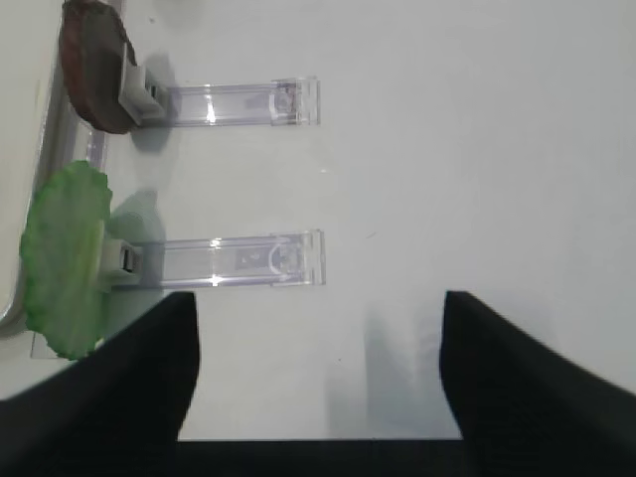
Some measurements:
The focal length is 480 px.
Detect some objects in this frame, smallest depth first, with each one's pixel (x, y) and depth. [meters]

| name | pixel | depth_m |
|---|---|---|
| green lettuce leaf | [62, 241] | 0.265 |
| clear plastic stand | [288, 258] | 0.341 |
| clear plastic stand | [286, 101] | 0.379 |
| white tray | [29, 98] | 0.390 |

